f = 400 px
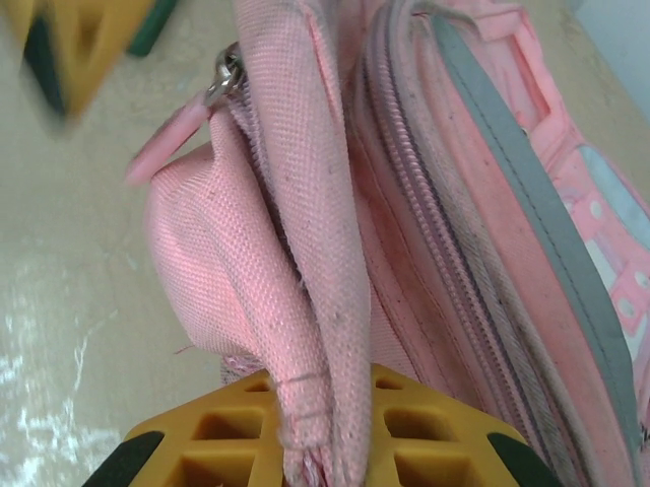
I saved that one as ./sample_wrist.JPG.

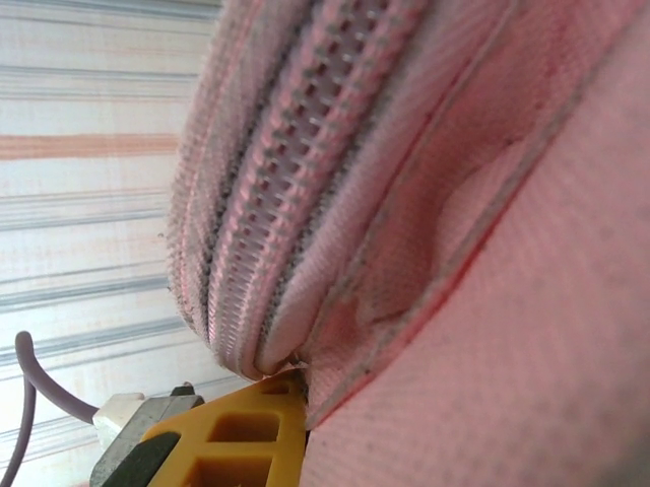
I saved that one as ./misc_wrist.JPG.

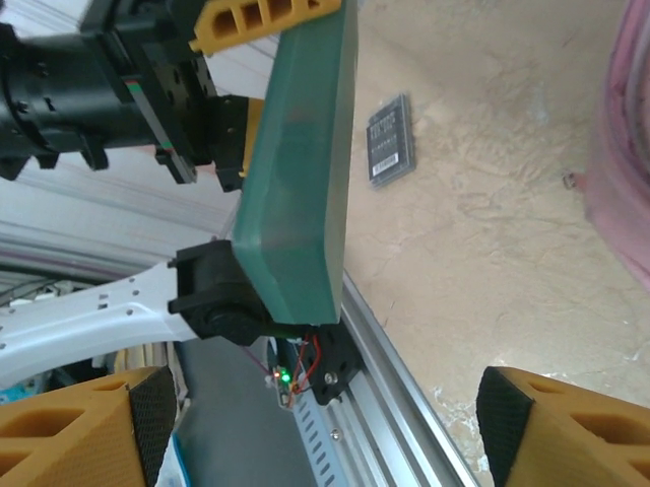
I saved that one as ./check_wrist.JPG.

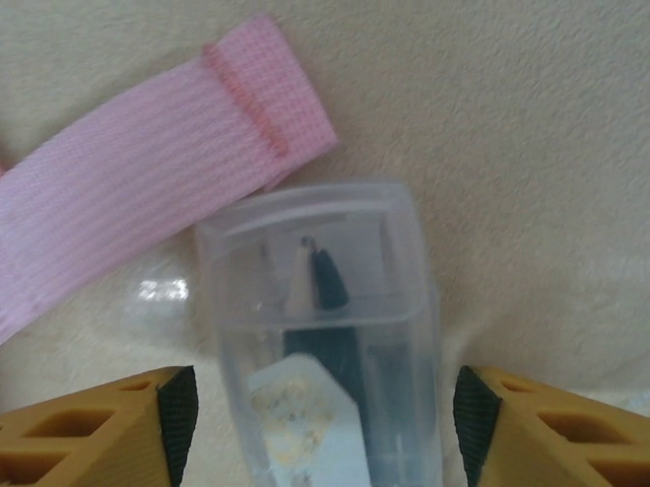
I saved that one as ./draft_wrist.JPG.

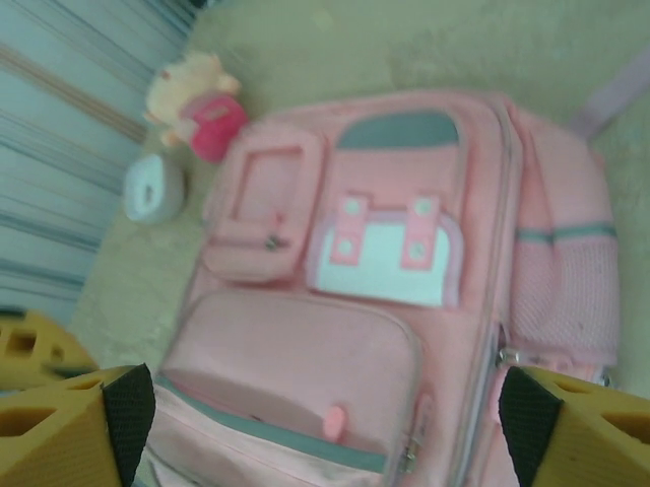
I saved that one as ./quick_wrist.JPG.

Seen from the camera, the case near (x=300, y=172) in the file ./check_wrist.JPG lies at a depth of 125 mm.
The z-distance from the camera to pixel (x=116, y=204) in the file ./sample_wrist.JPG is 313 mm.
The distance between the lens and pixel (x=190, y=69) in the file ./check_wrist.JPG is 203 mm.
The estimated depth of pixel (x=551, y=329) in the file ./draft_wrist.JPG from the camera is 88 mm.
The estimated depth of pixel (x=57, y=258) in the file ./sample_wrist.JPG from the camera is 291 mm.
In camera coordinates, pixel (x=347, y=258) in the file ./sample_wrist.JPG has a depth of 63 mm.
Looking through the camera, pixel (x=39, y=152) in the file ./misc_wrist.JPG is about 585 mm away.
